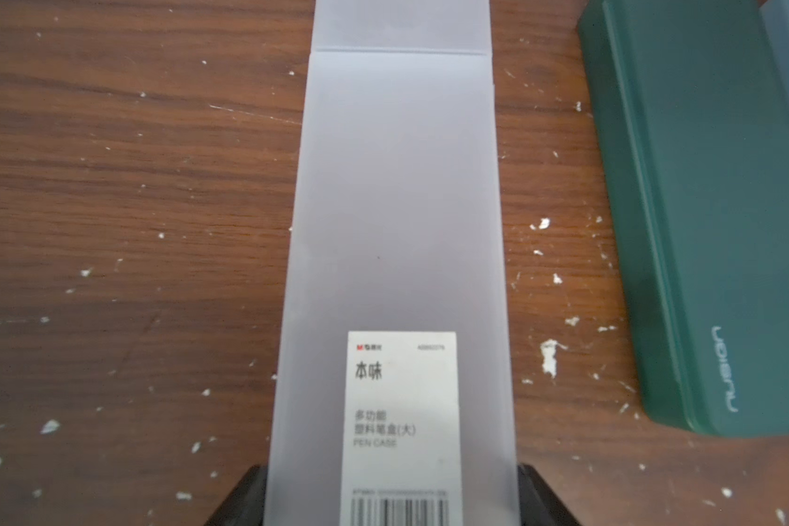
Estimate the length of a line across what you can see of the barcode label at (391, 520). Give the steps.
True span ≈ 2.4 cm
Edges: (351, 520), (448, 521)
Apparent span = √((448 − 351)² + (521 − 520)²) = 97 px
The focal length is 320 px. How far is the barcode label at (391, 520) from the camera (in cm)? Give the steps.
Depth = focal length × true span / apparent span = 320 × 2.4 / 97 = 7.9 cm
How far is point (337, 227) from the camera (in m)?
0.11
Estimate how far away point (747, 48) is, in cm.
15.0
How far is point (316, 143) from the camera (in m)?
0.12
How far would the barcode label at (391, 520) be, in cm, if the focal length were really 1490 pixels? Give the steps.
Depth = focal length × true span / apparent span = 1490 × 2.4 / 97 = 36.9 cm
